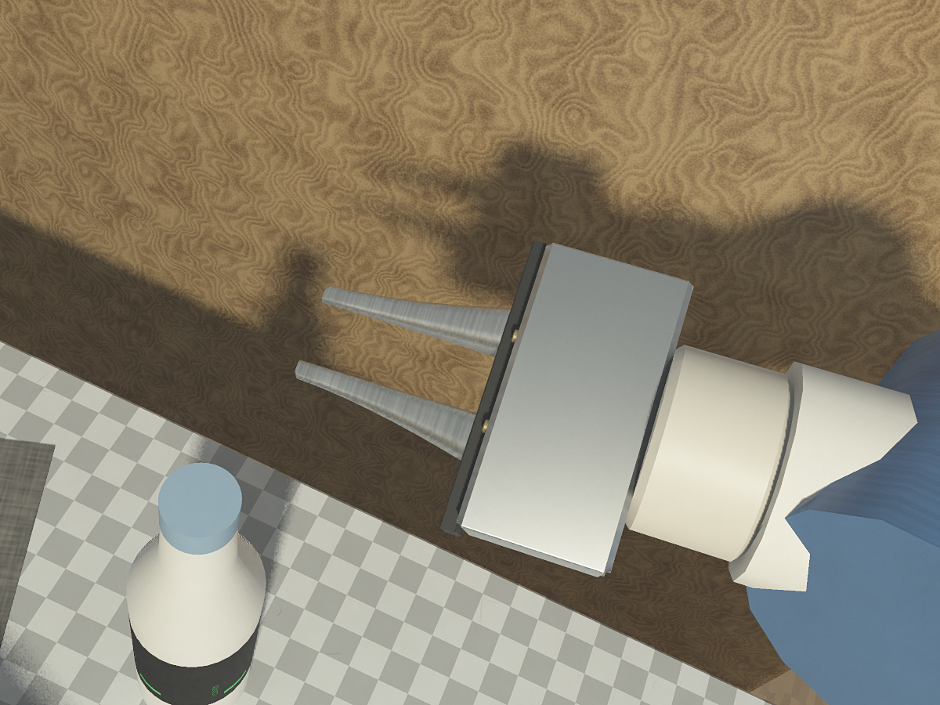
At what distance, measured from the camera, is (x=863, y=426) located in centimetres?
32.9

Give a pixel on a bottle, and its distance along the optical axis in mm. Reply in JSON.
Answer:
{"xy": [196, 594], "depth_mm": 417}

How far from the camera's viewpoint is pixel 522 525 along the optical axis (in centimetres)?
34.5

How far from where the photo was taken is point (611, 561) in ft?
1.12

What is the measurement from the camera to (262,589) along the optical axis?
0.46 metres

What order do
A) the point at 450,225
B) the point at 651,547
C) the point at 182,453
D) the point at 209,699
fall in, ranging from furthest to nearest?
the point at 651,547, the point at 450,225, the point at 182,453, the point at 209,699

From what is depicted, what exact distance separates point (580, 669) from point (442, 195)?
1.061 feet

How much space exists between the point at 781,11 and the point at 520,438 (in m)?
0.29

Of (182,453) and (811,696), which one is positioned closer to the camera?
(182,453)

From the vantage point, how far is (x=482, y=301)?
0.78 m

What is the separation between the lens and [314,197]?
75.9cm

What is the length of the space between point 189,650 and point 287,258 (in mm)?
441

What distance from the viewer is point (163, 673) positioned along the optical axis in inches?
18.66

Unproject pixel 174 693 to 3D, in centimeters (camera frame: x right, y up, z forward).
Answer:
(-14.4, -16.6, 49.9)

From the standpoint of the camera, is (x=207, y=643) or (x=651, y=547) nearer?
(x=207, y=643)

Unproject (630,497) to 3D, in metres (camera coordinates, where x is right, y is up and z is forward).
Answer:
(0.054, -0.049, 0.346)

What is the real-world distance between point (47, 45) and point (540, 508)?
57.9cm

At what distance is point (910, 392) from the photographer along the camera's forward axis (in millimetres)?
348
